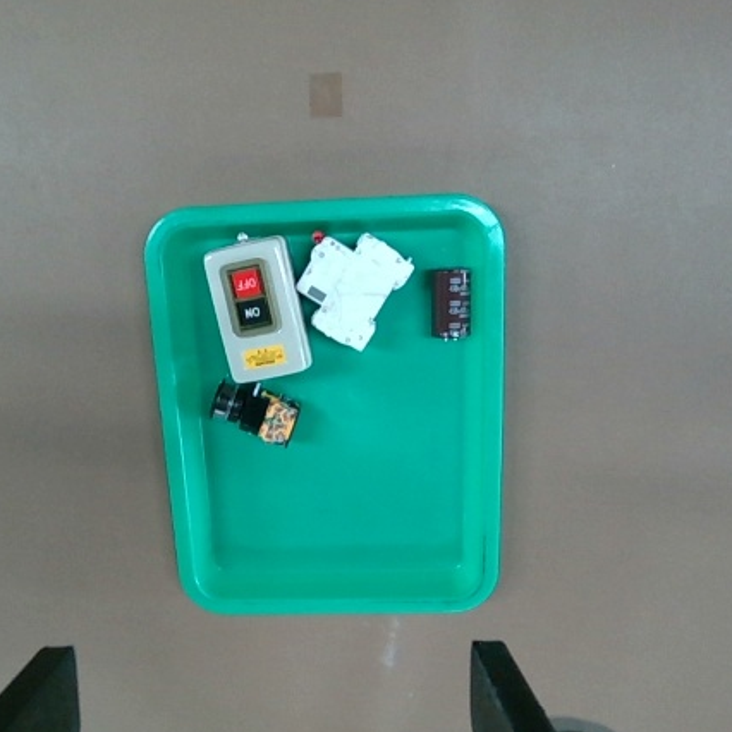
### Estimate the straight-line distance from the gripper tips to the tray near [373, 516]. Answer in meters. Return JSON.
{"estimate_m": 0.400}

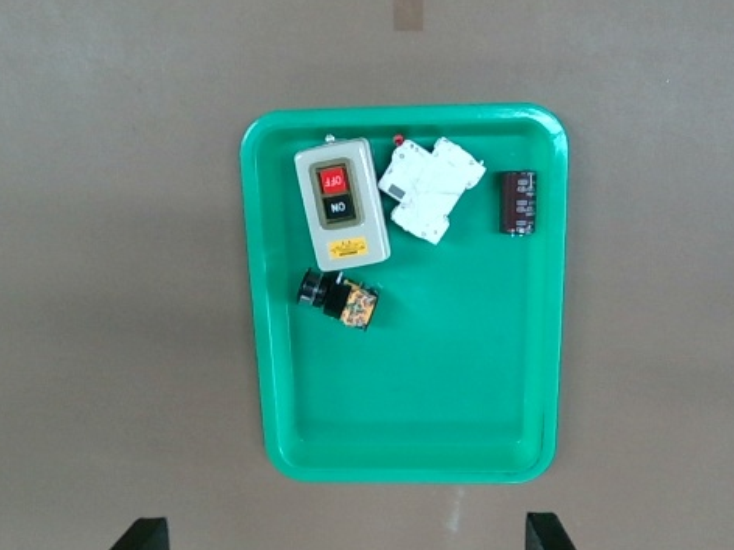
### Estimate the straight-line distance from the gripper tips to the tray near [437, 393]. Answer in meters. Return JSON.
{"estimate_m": 0.398}

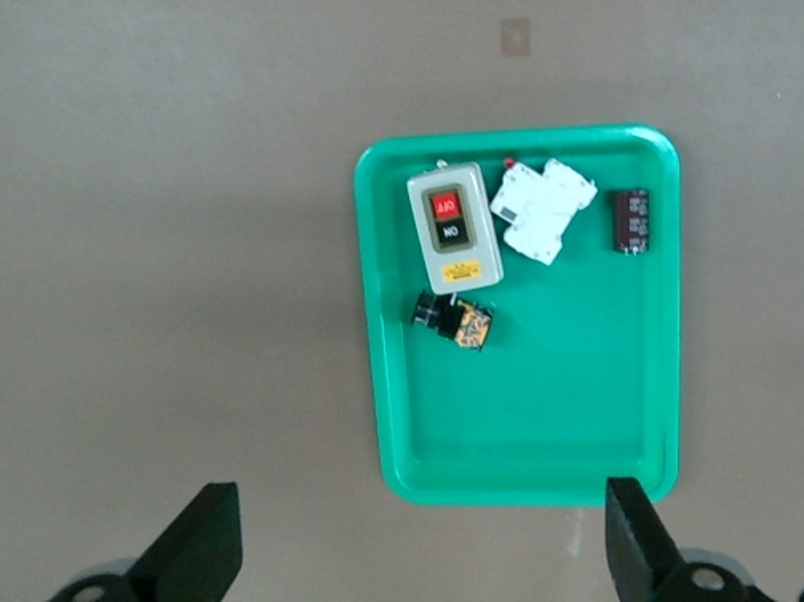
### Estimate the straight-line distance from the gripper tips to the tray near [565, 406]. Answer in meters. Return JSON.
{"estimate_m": 0.414}

